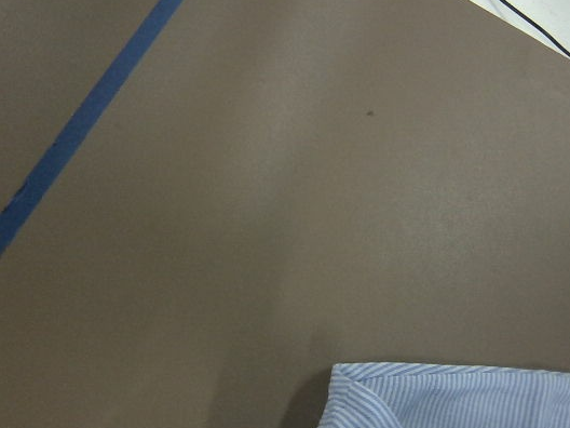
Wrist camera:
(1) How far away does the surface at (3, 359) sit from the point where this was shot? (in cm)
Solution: The depth is 19.0 centimeters.
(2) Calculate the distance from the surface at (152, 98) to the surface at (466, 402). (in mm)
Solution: Estimated: 206 millimeters.
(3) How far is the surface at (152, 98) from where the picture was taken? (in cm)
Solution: The camera is 24.1 centimeters from the surface at (152, 98).
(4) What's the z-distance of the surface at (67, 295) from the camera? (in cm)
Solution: It's 20.3 centimeters away.
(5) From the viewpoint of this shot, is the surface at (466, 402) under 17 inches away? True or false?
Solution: True
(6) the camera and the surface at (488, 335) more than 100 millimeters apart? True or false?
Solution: True
